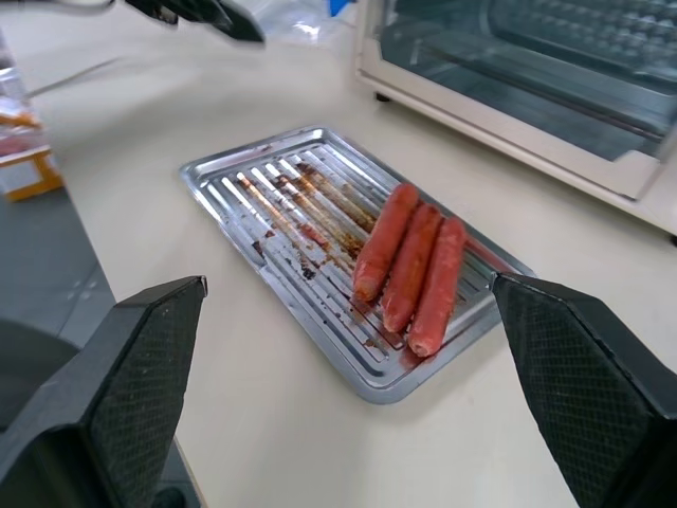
**From this vantage point, how far off is the spot at pixel [378, 380]?**
roughly 21.0cm

**From this vantage point, how far off is the shiny ridged metal sausage tray at [317, 228]?**
roughly 28.8cm

**Range to the spot at pixel [449, 280]?**
roughly 23.0cm

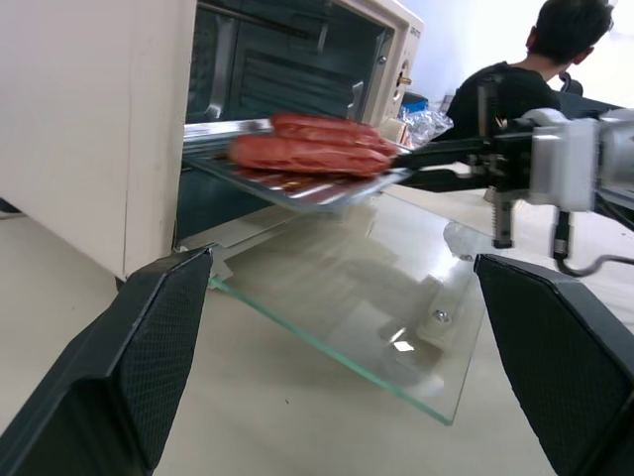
**From this vantage point, how far off is the spot at pixel [120, 135]?**
roughly 18.6cm

**From this vantage point, how far off is the door at [396, 297]?**
roughly 29.8cm

**Range to the spot at pixel [122, 439]?**
roughly 6.2cm

